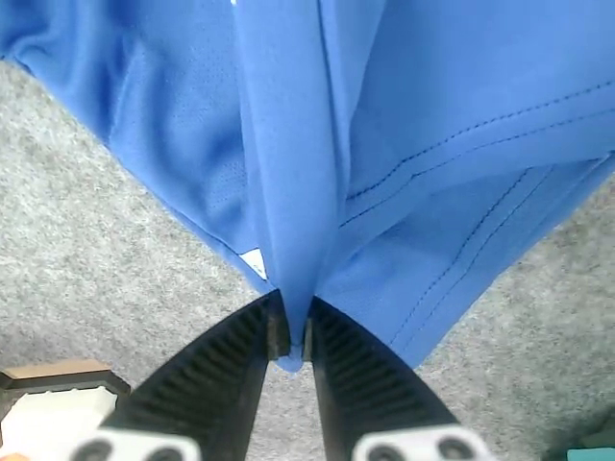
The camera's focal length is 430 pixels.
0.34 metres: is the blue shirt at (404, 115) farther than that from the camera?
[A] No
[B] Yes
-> A
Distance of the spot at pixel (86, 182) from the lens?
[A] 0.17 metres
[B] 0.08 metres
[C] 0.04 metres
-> A
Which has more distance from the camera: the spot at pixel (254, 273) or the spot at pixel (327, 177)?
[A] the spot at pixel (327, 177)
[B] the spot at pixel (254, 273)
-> B
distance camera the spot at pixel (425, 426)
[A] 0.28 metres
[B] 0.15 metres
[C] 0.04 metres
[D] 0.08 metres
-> D
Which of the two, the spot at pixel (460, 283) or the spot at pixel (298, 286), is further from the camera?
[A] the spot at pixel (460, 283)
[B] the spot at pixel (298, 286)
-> A
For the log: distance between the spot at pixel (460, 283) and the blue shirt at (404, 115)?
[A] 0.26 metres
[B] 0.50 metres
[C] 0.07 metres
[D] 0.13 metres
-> C
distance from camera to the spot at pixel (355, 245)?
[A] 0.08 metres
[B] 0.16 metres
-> B
